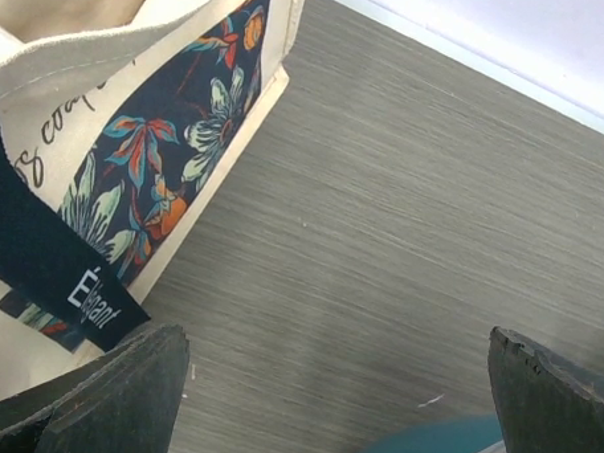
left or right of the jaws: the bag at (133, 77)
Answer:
left
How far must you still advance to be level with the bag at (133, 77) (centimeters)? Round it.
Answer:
15 centimeters
